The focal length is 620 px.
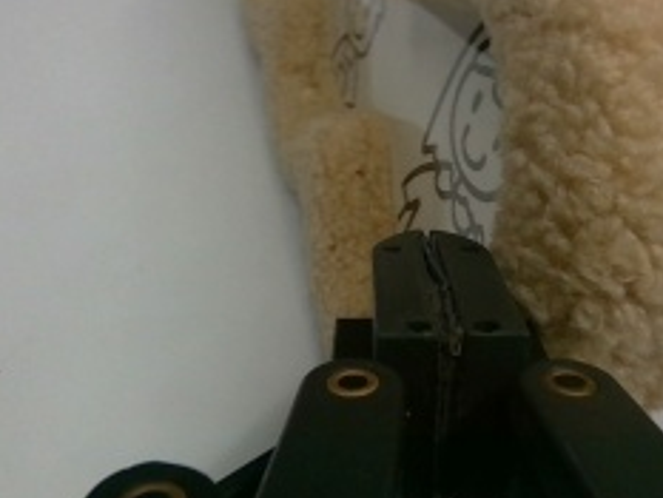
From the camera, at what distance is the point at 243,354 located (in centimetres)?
18.0

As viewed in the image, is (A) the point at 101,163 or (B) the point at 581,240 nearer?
(B) the point at 581,240

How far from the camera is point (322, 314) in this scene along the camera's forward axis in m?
0.179

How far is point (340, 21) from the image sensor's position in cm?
22.3

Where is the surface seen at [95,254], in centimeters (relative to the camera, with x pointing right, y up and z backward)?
(-7.7, -0.2, -20.6)

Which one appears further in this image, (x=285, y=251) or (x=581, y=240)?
(x=285, y=251)

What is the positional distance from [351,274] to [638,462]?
0.398 ft

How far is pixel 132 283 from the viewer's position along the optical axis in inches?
7.81

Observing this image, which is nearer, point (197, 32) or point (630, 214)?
point (630, 214)

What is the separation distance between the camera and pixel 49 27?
11.86 inches

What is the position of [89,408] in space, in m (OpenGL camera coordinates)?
(-0.065, -0.043, -0.170)

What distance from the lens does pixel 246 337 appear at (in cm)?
18.4

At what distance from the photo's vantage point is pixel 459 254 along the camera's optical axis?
3.99 inches

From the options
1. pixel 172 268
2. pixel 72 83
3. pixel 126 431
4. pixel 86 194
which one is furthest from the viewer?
pixel 72 83

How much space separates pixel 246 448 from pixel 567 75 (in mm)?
120

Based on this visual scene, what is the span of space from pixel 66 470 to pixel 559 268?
0.434 ft

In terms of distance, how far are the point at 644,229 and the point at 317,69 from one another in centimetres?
16.1

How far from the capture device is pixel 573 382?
7.4 cm

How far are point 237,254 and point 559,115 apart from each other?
135 millimetres

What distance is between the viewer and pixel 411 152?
0.179 metres

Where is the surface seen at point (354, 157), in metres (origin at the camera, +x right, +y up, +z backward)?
(0.007, 0.028, -0.190)

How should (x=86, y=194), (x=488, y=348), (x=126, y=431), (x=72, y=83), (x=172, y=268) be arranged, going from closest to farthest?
(x=488, y=348)
(x=126, y=431)
(x=172, y=268)
(x=86, y=194)
(x=72, y=83)
